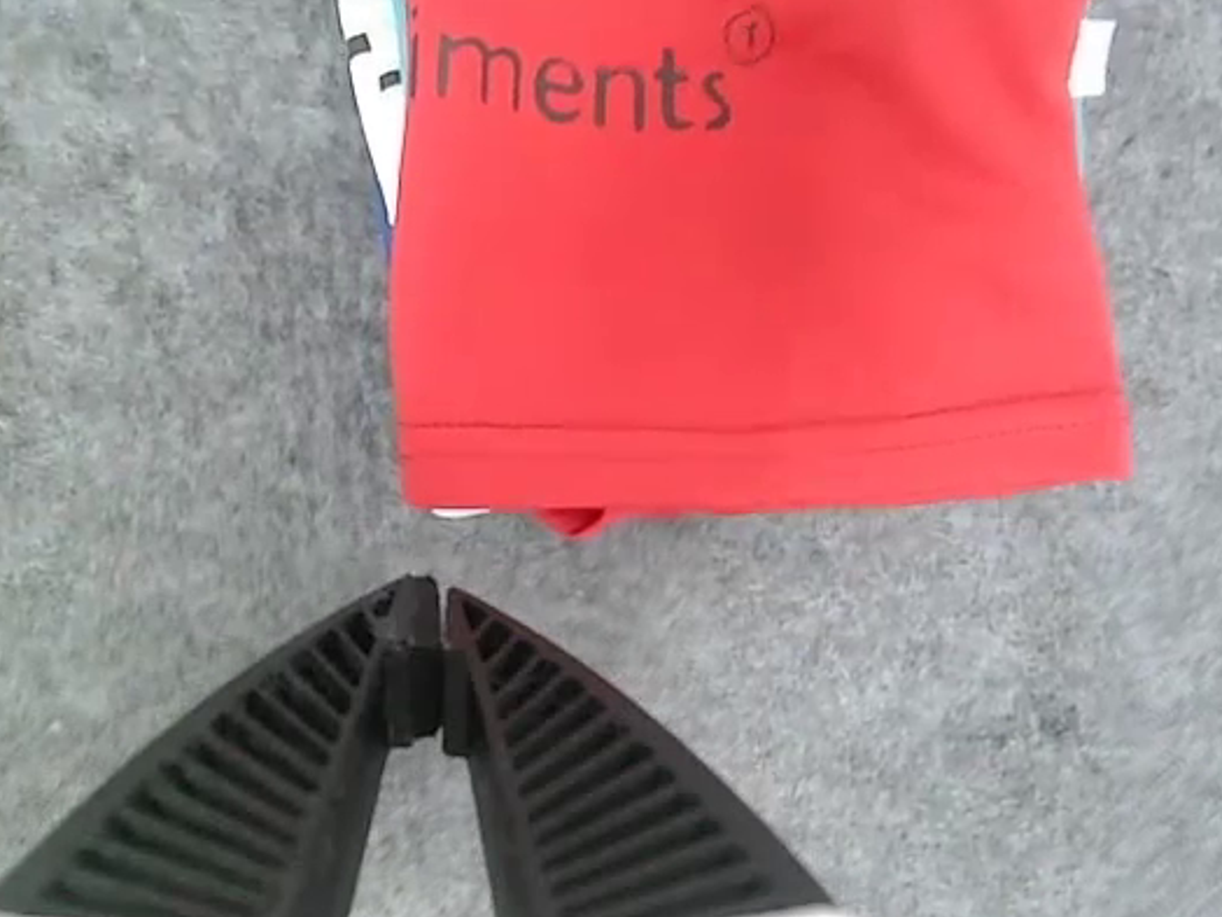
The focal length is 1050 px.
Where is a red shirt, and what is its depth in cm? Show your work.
Pixel: (747, 229)
Edge pixels: (388, 209), (1085, 195)
Span in the image = √((1085 − 388)² + (209 − 195)²) = 697 px
Actual span ≈ 13.8 cm
Depth = focal length × actual span ÷ span in the image = 1050 × 13.8 ÷ 697 = 20.8 cm
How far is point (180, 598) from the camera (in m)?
0.27
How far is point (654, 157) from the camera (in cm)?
21.2
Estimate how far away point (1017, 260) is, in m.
0.21
